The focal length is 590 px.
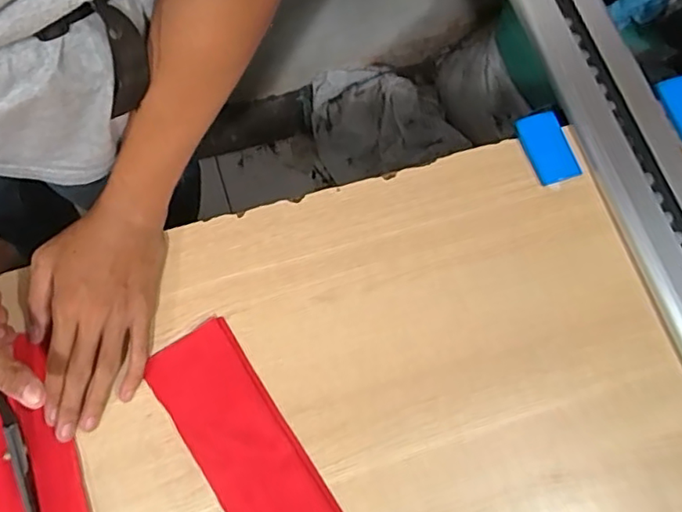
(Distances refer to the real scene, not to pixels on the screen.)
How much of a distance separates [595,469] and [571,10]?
1.430 feet

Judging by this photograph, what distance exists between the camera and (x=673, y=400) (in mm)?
572

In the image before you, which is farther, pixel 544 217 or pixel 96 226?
pixel 544 217

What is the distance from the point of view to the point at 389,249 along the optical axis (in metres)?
0.565

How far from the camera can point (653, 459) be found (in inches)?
22.00

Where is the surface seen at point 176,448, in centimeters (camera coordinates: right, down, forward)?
(-13.9, 15.9, 49.9)

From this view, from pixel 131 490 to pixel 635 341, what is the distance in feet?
1.473

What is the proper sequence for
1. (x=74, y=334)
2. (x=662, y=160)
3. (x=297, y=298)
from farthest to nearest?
1. (x=662, y=160)
2. (x=297, y=298)
3. (x=74, y=334)

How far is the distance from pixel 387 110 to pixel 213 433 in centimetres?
99.4

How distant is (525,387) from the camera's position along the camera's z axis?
22.00 inches

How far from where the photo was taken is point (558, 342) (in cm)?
57.3

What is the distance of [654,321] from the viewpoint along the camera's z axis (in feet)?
1.905

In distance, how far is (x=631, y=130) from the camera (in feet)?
1.989

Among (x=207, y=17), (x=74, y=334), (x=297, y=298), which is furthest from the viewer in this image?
(x=297, y=298)

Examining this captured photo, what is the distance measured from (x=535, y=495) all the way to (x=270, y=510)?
217 mm

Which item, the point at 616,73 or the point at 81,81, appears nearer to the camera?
the point at 81,81

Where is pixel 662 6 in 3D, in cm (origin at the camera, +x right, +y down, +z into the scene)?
(44.1, -35.1, 86.8)

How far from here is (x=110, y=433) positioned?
0.490 metres

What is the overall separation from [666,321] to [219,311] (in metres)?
0.393

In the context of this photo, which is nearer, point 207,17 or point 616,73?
point 207,17

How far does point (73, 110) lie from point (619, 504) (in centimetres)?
53.0

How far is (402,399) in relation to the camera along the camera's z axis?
1.767ft

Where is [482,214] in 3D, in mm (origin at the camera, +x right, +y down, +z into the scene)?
(130, -42, 585)
